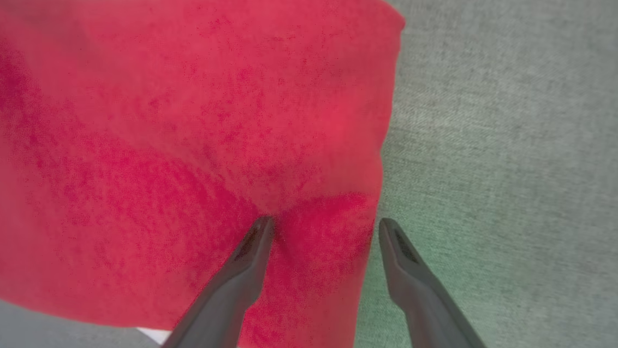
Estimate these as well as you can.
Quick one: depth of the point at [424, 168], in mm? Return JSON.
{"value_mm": 107}
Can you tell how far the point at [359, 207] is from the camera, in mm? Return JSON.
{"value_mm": 102}
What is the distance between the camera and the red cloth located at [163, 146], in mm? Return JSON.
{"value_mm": 116}
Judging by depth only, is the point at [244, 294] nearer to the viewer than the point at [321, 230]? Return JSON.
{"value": true}
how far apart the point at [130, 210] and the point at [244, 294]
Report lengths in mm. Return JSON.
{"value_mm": 75}
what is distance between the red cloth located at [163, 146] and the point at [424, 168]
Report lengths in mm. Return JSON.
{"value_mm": 108}
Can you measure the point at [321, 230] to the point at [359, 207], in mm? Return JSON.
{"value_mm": 17}
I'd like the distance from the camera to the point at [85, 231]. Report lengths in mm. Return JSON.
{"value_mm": 124}
